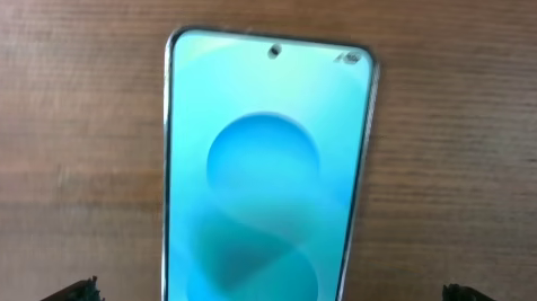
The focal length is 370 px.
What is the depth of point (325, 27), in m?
0.129
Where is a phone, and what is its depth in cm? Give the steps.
Pixel: (270, 99)
Endpoints: (165, 201), (354, 208)
Span in pixels = sqrt((354 - 165)^2 + (208 - 201)^2) = 189 px
Physical span ≈ 7.0 cm
Distance = focal length * physical span / span in pixels = 370 * 7.0 / 189 = 13.7 cm
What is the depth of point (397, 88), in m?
0.136
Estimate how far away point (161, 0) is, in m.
0.124
